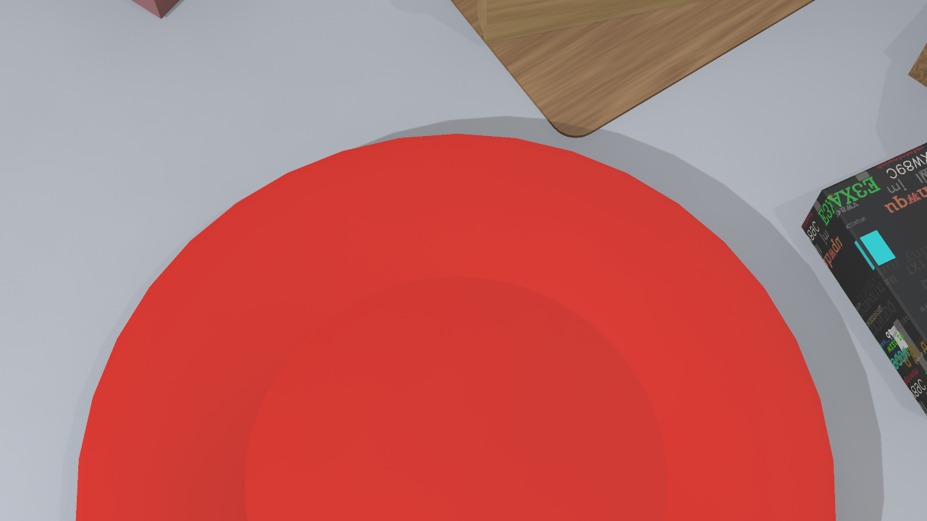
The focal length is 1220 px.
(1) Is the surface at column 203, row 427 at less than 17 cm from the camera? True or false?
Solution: false
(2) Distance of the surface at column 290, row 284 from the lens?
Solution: ~43.3 cm
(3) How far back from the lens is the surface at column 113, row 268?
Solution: ~44.7 cm
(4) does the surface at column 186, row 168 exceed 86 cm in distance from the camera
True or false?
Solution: false
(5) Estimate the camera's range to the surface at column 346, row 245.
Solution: ~43.9 cm
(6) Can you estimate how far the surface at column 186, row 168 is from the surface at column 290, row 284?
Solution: ~6.9 cm
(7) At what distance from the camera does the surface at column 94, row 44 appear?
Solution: ~48.8 cm
